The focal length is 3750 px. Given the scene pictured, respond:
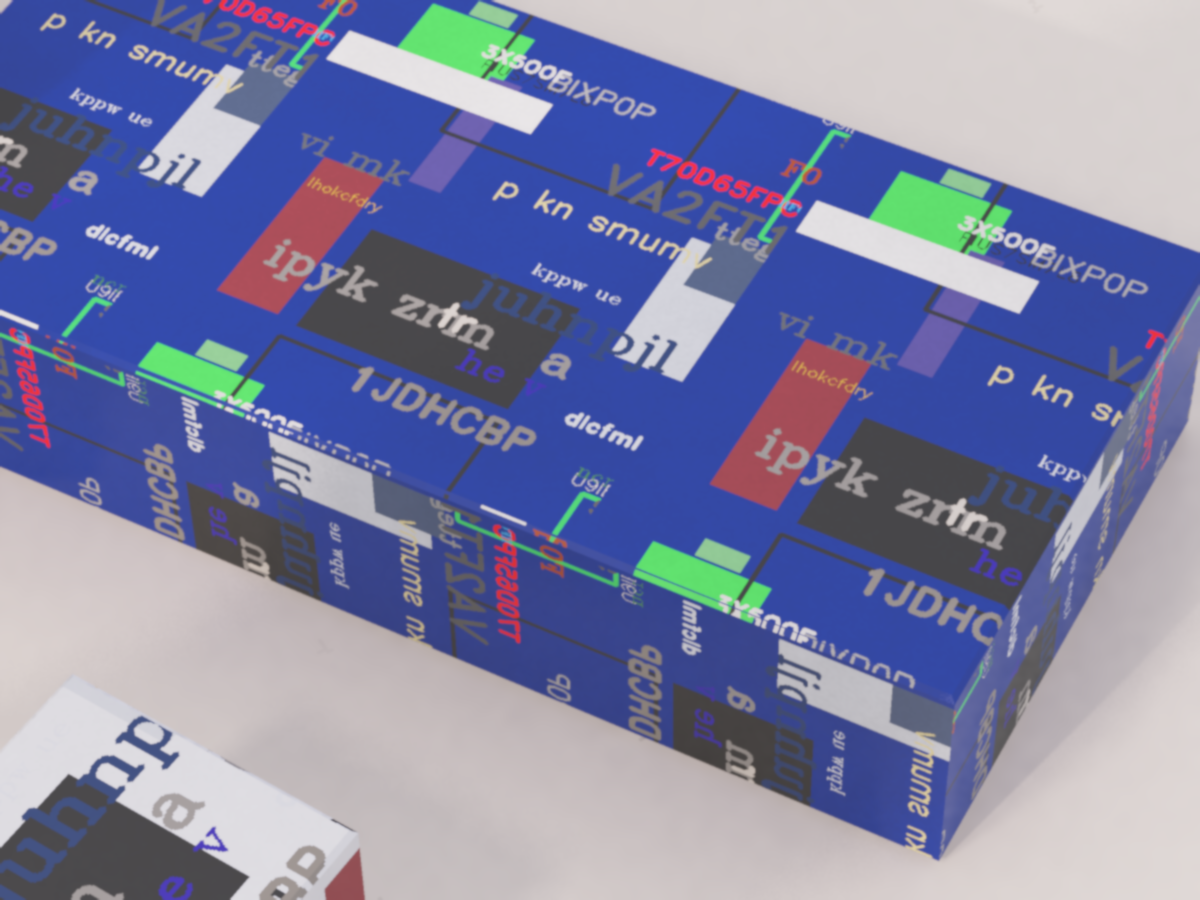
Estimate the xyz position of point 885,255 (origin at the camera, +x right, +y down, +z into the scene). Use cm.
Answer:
(4.1, -2.8, 54.5)

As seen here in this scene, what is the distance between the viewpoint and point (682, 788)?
0.530 metres

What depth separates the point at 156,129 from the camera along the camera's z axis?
56.4cm

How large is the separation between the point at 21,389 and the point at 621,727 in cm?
10.2

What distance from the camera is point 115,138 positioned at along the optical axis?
1.845 ft

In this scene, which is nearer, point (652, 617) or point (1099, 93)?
point (652, 617)

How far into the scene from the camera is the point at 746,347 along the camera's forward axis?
1.750 ft

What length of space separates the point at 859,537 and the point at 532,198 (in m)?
0.079

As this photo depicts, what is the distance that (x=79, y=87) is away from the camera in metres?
0.570

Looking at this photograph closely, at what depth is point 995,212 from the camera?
550 mm

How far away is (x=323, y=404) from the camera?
0.527 metres

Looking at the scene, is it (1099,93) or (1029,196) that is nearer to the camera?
(1029,196)

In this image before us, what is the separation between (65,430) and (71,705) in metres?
0.072

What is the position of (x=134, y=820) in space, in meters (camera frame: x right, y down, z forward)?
(-0.059, 0.047, 0.479)

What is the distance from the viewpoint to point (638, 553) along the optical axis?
509 mm

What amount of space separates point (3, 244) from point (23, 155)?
0.060 ft

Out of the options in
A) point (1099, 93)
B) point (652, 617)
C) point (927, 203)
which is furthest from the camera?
point (1099, 93)

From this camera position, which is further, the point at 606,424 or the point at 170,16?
the point at 170,16

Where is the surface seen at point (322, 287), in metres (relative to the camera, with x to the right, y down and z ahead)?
(-0.040, -0.023, 0.542)

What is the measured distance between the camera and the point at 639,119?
564mm

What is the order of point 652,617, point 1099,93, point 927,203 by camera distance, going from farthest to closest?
point 1099,93 > point 927,203 > point 652,617

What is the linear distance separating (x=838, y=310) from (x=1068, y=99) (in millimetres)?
100

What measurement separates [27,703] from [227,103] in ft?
0.316
